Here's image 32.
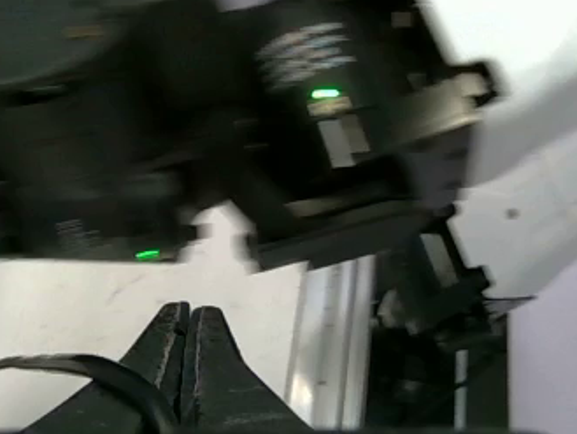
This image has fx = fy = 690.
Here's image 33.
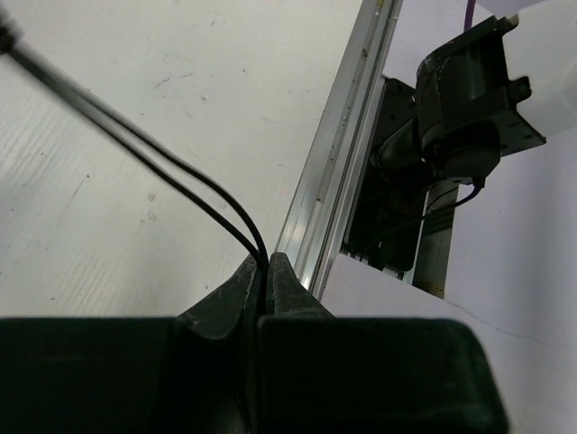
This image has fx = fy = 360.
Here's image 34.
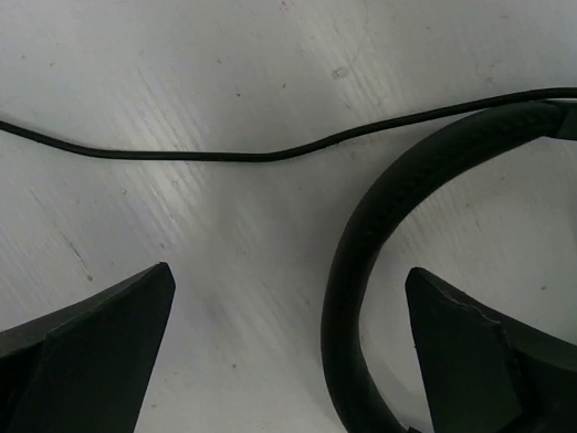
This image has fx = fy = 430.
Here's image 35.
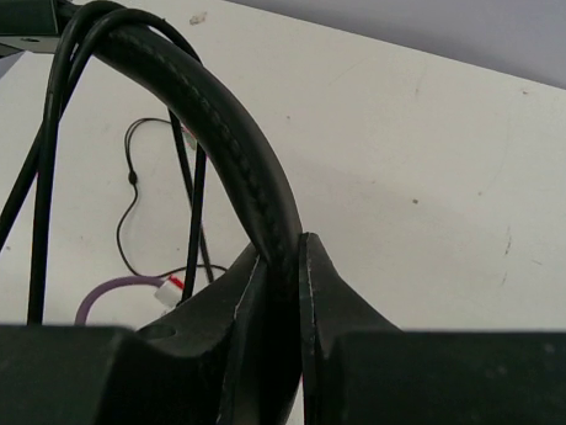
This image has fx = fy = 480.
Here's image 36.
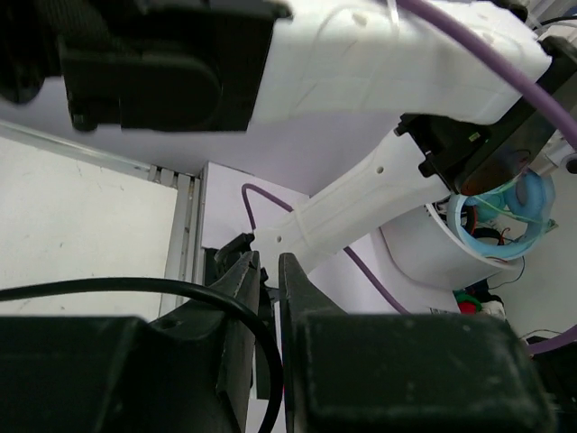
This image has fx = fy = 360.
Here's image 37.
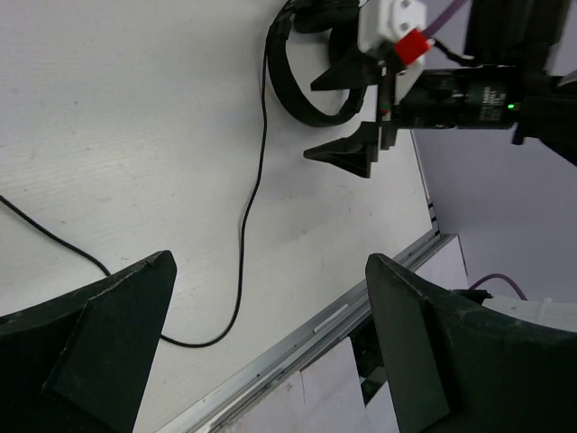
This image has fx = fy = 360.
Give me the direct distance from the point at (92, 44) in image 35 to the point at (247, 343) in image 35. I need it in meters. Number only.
0.08
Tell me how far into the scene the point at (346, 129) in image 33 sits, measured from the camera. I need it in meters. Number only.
0.36
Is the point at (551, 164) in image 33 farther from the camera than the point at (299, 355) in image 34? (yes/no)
yes
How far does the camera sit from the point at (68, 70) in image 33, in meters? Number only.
0.28
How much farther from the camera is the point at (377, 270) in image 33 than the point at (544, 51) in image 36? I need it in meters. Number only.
0.11
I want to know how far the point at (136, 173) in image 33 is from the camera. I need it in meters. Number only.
0.27
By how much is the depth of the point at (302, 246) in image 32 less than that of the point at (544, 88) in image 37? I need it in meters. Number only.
0.07
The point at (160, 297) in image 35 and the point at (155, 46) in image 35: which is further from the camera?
point at (160, 297) in image 35
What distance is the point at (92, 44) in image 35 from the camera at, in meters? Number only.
0.12
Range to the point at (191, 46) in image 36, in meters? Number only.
0.13
